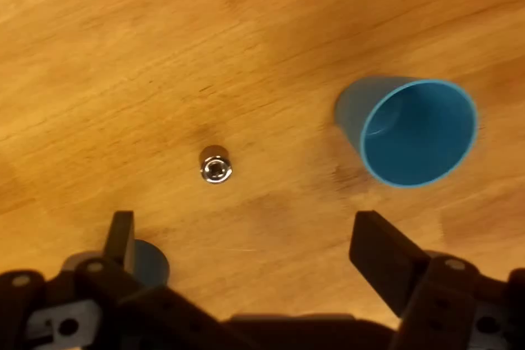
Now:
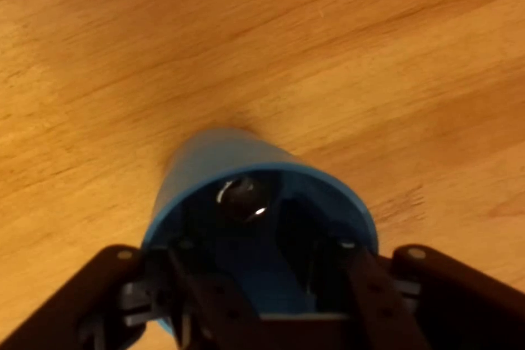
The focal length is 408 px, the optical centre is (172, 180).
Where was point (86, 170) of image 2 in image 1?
[279, 104]
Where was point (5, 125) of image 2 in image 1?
[238, 77]
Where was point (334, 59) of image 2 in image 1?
[433, 38]
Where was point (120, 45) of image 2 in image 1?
[309, 31]
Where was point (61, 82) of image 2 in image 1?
[273, 52]
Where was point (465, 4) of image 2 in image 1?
[516, 5]
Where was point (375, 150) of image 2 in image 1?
hidden
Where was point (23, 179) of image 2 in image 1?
[242, 109]
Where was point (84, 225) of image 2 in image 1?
[272, 138]
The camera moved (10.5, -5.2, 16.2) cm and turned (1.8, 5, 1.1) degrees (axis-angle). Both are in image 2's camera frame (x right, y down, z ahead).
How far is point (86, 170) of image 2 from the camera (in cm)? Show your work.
In image 1: (279, 104)
Lens distortion: small
With the camera's turn undone = (279, 104) rotated by (-1.8, -5, -1.1) degrees = (240, 117)
Parallax in x = 240 − 86 = 154 px
Pixels from centre = 240 − 172 = 68 px
Depth = (focal length × move right − pixels from centre × move ahead) ÷ parallax = (408 × 10.5 − 68 × 16.2) ÷ 154 = (4284 − 1101.6) ÷ 154 = 3182.4 ÷ 154 = 20.7 cm
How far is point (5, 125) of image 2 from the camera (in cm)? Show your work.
In image 1: (238, 77)
Lens distortion: small
With the camera's turn undone = (238, 77) rotated by (-1.8, -5, -1.1) degrees = (200, 91)
Parallax in x = 200 − 5 = 195 px
Pixels from centre = 200 − 172 = 28 px
Depth = (focal length × move right − pixels from centre × move ahead) ÷ parallax = (408 × 10.5 − 28 × 16.2) ÷ 195 = (4284 − 453.6) ÷ 195 = 3830.4 ÷ 195 = 19.6 cm
